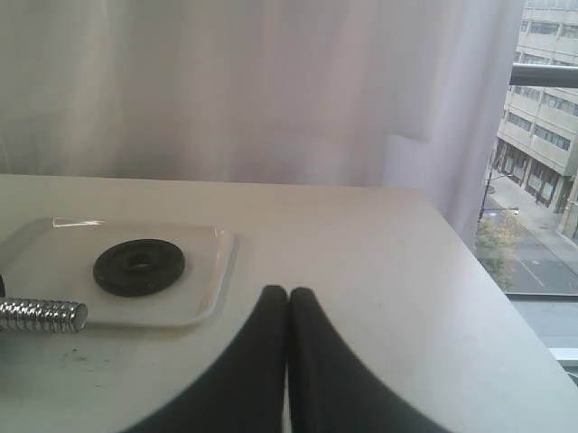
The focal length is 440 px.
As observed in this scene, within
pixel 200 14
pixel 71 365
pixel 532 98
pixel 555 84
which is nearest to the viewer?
pixel 71 365

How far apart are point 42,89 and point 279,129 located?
0.40 metres

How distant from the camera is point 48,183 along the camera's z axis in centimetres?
72.2

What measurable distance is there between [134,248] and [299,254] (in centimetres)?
19.4

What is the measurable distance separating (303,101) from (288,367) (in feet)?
2.26

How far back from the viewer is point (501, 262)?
1.86m

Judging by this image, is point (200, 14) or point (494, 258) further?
point (494, 258)

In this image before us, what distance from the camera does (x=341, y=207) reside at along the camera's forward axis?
0.68m

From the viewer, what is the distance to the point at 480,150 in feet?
2.62

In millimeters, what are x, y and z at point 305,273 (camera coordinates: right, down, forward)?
(20, 88, 510)

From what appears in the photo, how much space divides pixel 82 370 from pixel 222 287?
15.5 centimetres

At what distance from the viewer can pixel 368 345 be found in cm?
40.8

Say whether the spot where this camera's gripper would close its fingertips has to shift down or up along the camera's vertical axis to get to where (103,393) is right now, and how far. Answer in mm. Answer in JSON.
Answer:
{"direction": "down", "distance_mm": 121}

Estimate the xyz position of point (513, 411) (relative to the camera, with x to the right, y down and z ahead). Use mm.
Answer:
(173, 165, 346)

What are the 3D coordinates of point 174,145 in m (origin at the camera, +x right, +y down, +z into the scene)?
(-0.200, -0.091, 0.786)

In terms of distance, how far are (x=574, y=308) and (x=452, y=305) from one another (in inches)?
56.22

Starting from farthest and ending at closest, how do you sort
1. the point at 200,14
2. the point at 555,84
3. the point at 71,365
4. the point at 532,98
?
the point at 532,98 > the point at 555,84 > the point at 200,14 > the point at 71,365

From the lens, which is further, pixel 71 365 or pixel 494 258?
pixel 494 258

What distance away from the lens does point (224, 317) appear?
437 mm

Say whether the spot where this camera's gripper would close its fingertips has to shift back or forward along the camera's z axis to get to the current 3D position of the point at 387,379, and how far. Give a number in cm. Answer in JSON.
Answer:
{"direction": "forward", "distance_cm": 25.2}

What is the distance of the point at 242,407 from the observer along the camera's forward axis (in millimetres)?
64

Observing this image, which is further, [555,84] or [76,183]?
[555,84]

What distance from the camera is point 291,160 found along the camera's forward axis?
0.80m

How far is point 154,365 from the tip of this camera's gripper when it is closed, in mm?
301

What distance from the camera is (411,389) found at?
364 millimetres

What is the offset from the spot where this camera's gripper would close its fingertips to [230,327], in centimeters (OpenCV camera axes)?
(-5.4, 9.2, 30.2)

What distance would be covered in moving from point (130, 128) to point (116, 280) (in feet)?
1.26
